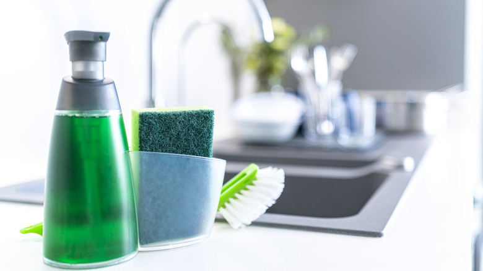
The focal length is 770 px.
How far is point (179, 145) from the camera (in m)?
0.689
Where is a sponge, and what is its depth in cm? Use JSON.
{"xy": [174, 130], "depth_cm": 68.6}
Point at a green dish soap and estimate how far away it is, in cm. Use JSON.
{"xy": [89, 166], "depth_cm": 62.8}
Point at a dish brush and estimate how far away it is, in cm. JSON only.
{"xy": [238, 197], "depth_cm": 76.7}
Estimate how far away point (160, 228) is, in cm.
68.9
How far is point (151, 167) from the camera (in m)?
0.672
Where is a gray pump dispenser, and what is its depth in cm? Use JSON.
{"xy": [87, 75], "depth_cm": 63.1}
